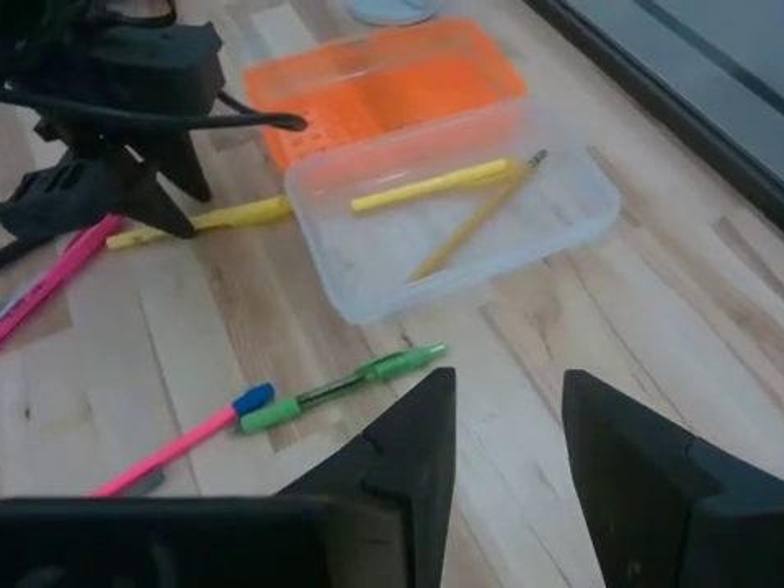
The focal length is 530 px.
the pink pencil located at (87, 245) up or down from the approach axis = down
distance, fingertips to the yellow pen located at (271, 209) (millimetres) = 340
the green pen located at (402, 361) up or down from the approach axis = down
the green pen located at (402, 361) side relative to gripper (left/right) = left
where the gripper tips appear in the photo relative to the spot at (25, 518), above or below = above
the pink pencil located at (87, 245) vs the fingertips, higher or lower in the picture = higher
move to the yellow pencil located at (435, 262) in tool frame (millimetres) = left by 30, then down by 55, then forward by 273
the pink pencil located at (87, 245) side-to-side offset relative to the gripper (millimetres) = left by 280
